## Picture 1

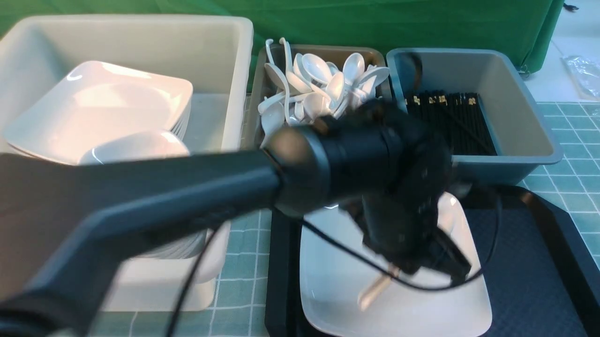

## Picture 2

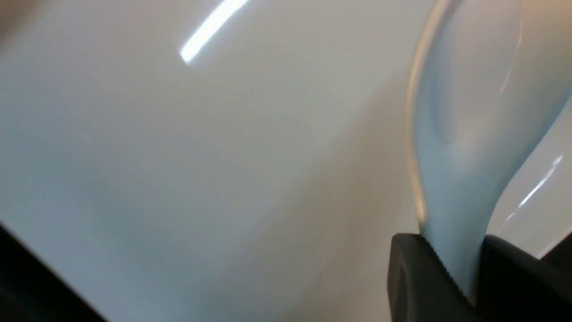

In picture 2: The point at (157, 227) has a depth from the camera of 19 centimeters.
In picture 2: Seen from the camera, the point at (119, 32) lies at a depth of 17 centimeters.
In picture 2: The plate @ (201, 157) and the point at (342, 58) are 8 centimeters apart.
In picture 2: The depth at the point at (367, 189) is 20 centimeters.
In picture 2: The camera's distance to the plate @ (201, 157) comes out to 19 centimeters.
